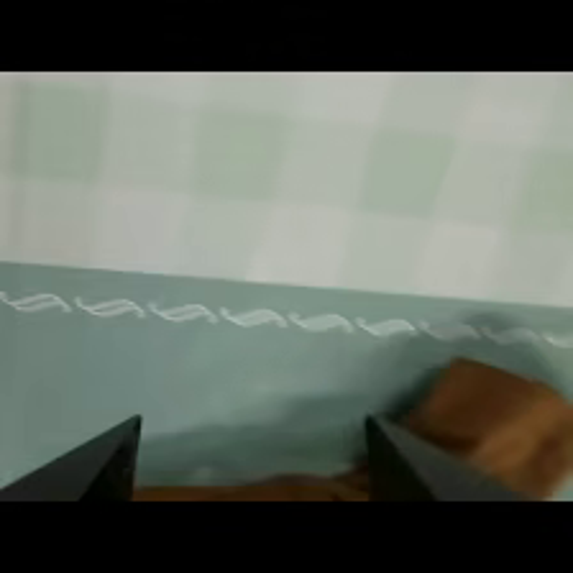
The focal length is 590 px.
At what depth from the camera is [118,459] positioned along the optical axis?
0.168m

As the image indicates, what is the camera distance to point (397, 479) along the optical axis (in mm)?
168

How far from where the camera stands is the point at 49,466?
0.149 meters

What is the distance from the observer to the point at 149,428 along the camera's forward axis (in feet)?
1.101

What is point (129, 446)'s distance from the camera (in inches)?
7.02

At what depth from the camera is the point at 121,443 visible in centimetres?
17.0

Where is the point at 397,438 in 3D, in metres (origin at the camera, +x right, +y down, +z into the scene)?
(0.044, 0.036, 0.173)

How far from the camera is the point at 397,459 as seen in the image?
16.7cm

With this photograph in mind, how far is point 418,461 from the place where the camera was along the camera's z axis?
0.513 feet

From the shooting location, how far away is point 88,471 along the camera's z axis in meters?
0.148
